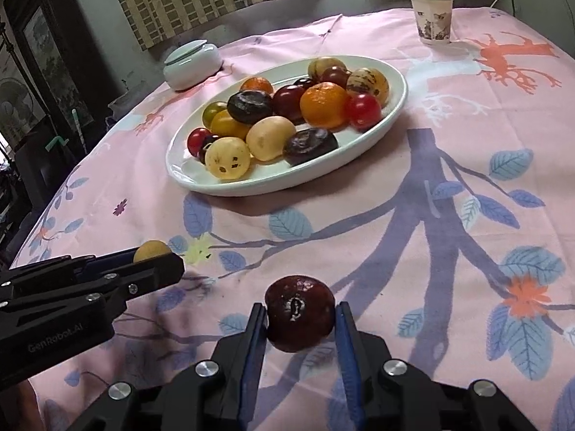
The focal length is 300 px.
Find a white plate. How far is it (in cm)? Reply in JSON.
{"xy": [277, 175], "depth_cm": 19.9}
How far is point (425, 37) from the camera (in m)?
0.375
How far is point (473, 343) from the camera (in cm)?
12.3
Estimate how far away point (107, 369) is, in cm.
17.0
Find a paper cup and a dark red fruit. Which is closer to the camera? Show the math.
Paper cup: at (432, 8), depth ≈ 32.2 cm
Dark red fruit: at (301, 305), depth ≈ 12.1 cm
Compare the depths: 12.1 < 32.2
Closer to the camera: dark red fruit
